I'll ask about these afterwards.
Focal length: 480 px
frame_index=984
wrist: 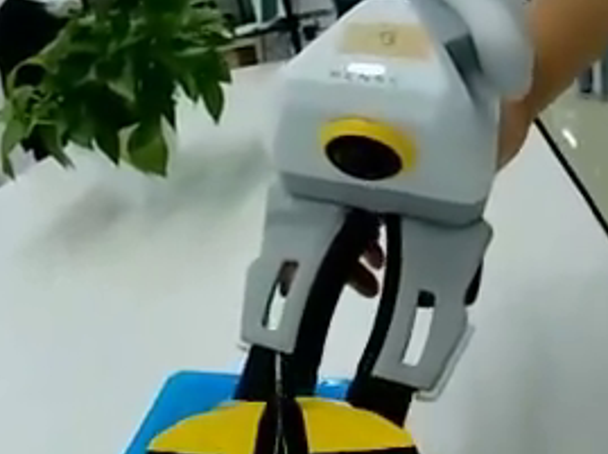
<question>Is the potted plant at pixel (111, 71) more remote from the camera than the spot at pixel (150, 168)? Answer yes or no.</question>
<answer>No.</answer>
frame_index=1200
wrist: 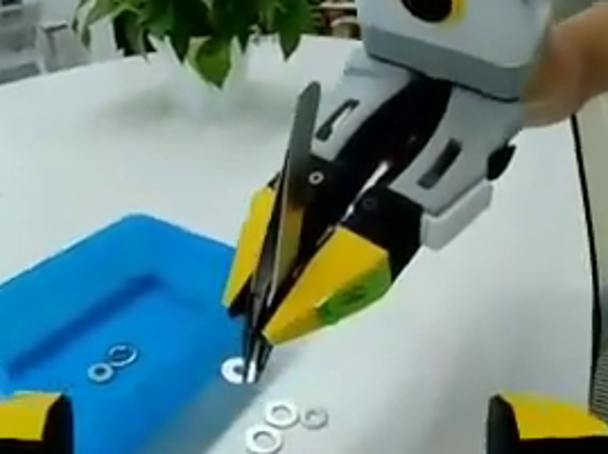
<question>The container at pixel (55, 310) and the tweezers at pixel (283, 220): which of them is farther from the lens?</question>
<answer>The container.</answer>
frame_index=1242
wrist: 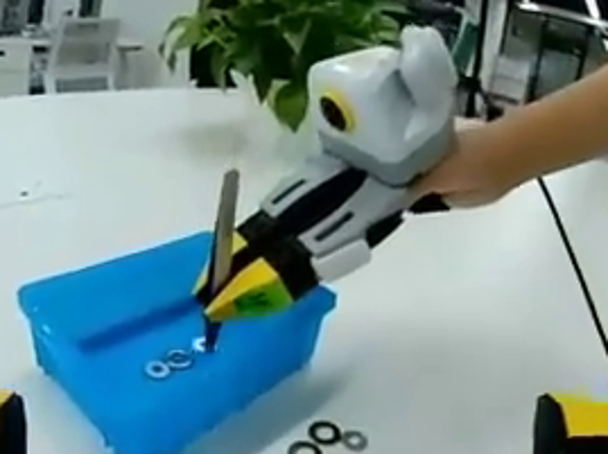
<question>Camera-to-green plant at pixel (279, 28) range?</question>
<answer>Approx. 0.636 m.</answer>
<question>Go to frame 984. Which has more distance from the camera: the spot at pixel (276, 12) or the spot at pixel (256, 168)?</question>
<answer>The spot at pixel (276, 12).</answer>
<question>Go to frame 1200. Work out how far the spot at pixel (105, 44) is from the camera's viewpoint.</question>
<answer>Approx. 2.783 m.</answer>
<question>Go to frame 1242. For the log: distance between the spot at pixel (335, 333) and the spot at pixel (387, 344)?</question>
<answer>Approx. 0.041 m.</answer>
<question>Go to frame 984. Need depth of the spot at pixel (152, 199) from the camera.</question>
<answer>Approx. 0.719 m.</answer>
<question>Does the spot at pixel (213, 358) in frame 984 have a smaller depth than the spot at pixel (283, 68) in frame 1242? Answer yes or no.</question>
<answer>Yes.</answer>
